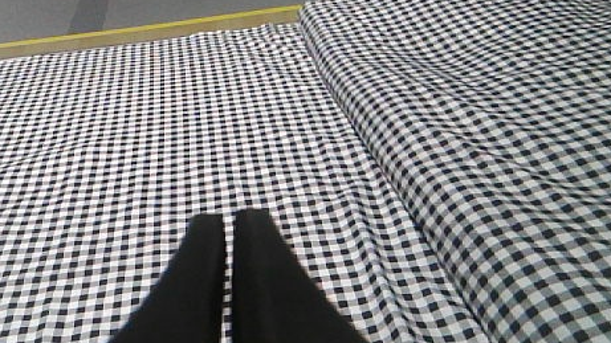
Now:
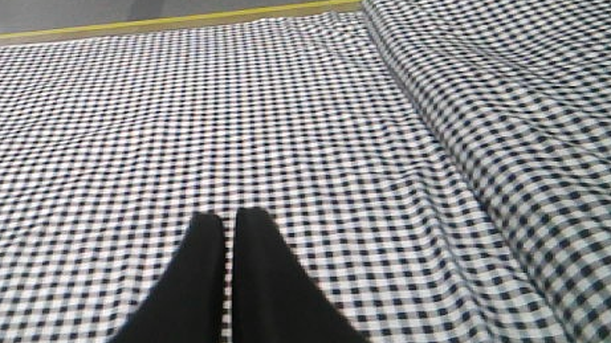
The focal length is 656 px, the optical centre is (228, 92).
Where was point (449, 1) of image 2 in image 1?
[385, 12]
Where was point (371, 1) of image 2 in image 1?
[308, 13]
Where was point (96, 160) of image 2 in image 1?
[20, 192]
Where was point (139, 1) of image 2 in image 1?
[80, 14]
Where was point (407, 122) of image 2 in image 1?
[343, 138]
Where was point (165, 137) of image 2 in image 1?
[95, 162]
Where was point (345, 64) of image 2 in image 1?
[282, 78]
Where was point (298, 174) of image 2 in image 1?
[233, 198]
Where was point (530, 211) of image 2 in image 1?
[463, 231]
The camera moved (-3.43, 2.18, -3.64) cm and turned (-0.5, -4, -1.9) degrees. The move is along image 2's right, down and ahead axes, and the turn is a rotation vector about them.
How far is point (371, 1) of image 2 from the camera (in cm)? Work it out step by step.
Same point in image 1: (308, 13)
Lens distortion: small
Corrected for the turn = (308, 13) rotated by (0.5, 4, 1.9) degrees = (358, 10)
Shift in x = 358 − 371 = -13 px
Pixels from centre = 358 − 228 = 130 px
Depth = (focal length × move right − pixels from centre × move ahead) ÷ shift = (656 × (-3.43) − 130 × (-3.64)) ÷ (-13) = (-2250.08 − (-473.2)) ÷ (-13) = -1776.88 ÷ (-13) = 136.7 cm
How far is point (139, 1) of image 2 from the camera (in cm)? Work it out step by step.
Same point in image 1: (80, 14)
Lens distortion: small
Corrected for the turn = (80, 14) rotated by (0.5, 4, 1.9) degrees = (130, 5)
Shift in x = 130 − 139 = -9 px, too small to triangulate
Estimated depth ≈ 344.9 cm
